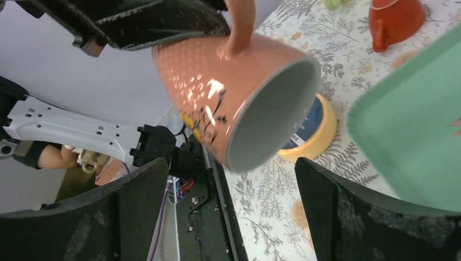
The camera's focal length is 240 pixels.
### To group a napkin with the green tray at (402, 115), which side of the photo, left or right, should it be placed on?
right

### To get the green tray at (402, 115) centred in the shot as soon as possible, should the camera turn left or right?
right

